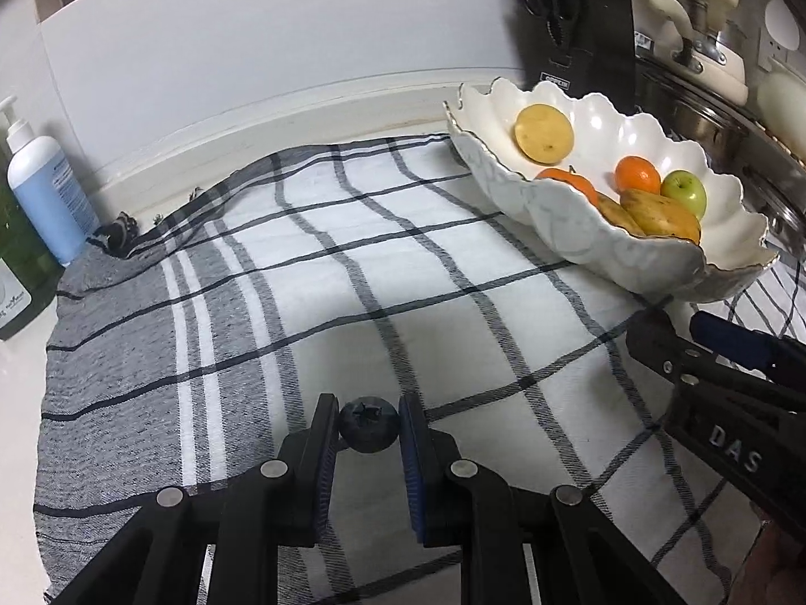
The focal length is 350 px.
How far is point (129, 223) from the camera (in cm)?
25.8
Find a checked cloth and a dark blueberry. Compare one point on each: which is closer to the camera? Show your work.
Checked cloth: at (258, 298), depth ~ 19.9 cm
Dark blueberry: at (369, 425), depth ~ 10.7 cm
Compare the depths: 10.7 < 19.9
Closer: dark blueberry
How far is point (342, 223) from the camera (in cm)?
23.8
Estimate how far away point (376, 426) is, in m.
0.11
